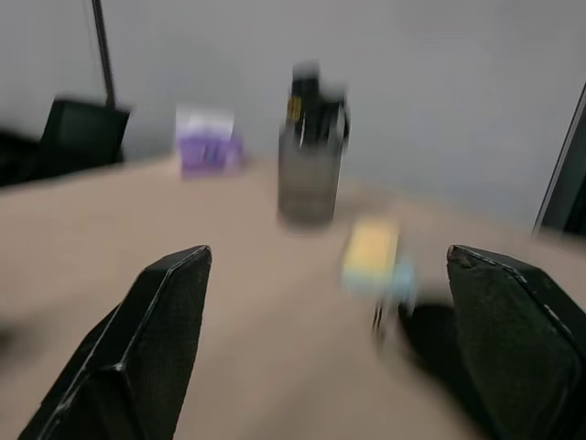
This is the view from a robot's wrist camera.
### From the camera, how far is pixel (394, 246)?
451 mm

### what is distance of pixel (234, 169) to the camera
707 mm

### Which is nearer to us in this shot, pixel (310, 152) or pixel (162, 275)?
Pixel (162, 275)

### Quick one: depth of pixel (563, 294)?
67 mm

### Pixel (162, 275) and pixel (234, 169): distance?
648 mm

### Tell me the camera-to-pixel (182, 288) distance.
78 mm

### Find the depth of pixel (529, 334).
66 mm

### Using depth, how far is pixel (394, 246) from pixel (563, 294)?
392 mm

